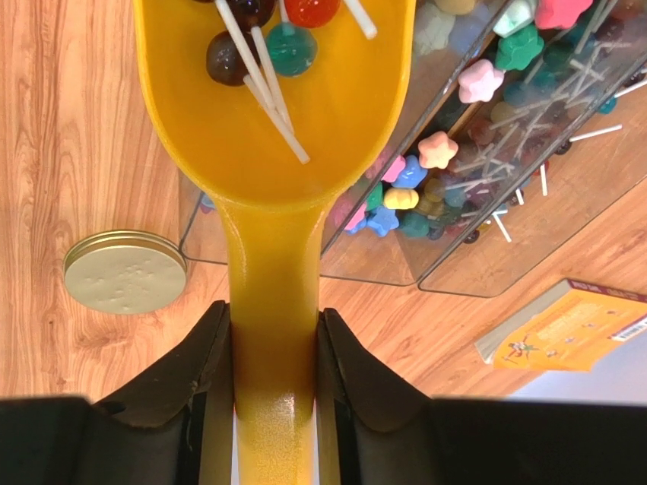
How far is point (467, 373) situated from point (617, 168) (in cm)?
35.2

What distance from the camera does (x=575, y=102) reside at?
0.828ft

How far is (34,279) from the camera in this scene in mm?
326

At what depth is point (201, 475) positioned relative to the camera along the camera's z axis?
0.225 feet

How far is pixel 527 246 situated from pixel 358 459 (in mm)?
416

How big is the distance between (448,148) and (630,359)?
1.661ft

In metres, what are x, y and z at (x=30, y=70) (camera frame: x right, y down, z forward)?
(-0.137, -0.081, 0.218)

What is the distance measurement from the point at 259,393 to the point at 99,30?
185mm

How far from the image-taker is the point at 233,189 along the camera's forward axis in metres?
0.101

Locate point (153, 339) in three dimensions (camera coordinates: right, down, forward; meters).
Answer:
(-0.151, 0.086, 0.420)

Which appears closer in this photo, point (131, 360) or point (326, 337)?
point (326, 337)

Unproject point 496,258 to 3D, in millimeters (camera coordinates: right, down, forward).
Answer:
(150, 14, 444)

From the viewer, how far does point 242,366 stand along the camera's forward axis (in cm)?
11.4

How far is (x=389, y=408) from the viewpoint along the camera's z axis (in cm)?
6.9

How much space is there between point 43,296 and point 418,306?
329mm

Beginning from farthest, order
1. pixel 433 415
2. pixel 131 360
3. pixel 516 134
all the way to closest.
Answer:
1. pixel 131 360
2. pixel 516 134
3. pixel 433 415

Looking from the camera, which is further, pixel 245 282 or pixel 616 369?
pixel 616 369

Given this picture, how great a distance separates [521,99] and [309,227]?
0.726ft

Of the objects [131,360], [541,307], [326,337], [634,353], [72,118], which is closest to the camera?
[326,337]

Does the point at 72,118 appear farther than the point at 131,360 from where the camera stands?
No

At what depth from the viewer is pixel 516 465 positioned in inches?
1.25

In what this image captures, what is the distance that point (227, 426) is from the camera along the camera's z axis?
10.1 centimetres

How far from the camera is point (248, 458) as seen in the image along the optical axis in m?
0.117
